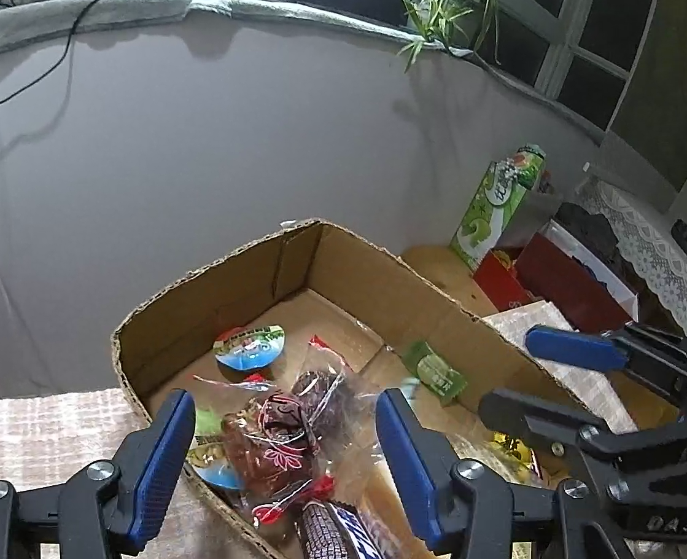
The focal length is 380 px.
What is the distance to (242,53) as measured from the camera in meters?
0.416

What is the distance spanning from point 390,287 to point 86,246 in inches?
19.35

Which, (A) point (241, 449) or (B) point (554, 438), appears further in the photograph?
(A) point (241, 449)

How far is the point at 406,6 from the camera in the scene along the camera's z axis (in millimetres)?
413

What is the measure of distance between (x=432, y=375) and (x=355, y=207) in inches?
19.32

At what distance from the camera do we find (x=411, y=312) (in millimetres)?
244

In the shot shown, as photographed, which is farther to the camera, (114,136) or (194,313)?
(114,136)

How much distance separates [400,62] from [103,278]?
1.965ft

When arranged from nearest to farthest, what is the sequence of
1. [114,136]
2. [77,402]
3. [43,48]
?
[77,402]
[43,48]
[114,136]

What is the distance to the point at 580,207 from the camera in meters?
0.946

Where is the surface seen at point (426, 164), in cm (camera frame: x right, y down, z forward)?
(16.4, -21.9, 69.5)

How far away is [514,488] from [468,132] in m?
0.724

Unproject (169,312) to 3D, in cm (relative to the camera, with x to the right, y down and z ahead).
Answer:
(-8.4, 1.6, 17.0)

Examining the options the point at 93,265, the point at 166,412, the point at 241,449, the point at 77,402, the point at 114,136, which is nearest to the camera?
the point at 166,412

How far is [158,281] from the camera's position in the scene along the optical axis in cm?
59.7

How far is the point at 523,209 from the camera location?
0.744 m

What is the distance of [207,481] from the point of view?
0.441ft

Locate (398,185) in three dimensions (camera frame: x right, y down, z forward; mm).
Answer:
(108, -177, 701)

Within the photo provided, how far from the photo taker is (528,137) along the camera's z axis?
763mm

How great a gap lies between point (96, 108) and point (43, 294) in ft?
1.117

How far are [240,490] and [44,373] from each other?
2.481 ft

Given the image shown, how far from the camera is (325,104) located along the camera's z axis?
52.2cm

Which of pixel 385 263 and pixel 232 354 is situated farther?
pixel 385 263
